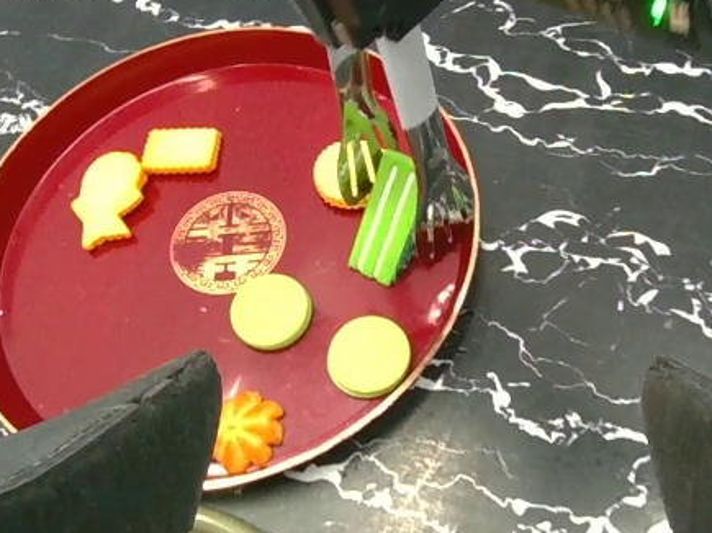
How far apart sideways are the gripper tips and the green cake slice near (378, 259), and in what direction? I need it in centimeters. Left: 3.1 cm
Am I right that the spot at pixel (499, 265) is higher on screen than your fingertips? Yes
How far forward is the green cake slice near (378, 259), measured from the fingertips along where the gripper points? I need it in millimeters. 171 mm
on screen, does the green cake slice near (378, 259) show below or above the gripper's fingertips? Above
